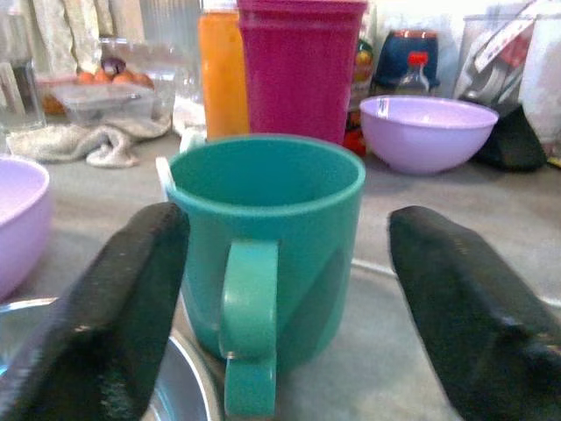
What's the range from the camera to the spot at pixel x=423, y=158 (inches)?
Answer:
Around 13.3 inches.
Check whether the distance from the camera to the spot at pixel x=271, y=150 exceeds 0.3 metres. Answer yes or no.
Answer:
No.
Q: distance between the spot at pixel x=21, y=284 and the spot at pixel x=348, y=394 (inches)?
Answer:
Roughly 7.8 inches in a straight line.
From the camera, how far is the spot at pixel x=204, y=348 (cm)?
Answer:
It's about 16.4 centimetres away.
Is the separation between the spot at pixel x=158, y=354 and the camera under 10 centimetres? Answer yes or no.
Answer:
Yes.
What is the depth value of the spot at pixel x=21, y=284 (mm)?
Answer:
Estimated at 214 millimetres.
